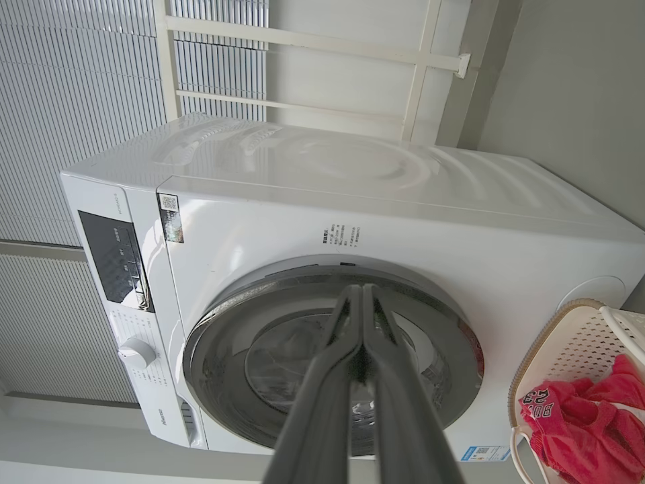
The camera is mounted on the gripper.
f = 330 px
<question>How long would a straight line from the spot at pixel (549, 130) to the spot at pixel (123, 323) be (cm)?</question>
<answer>My estimate is 96.0 cm.</answer>
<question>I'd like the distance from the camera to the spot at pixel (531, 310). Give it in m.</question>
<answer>The spot at pixel (531, 310) sits about 0.471 m away.</answer>
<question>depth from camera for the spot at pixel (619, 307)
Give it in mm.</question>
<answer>Roughly 464 mm from the viewpoint.</answer>
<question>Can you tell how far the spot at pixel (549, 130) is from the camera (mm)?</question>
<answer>The depth is 752 mm.</answer>
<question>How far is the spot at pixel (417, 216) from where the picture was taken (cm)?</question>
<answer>The depth is 42.1 cm.</answer>
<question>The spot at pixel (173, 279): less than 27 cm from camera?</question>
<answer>no</answer>
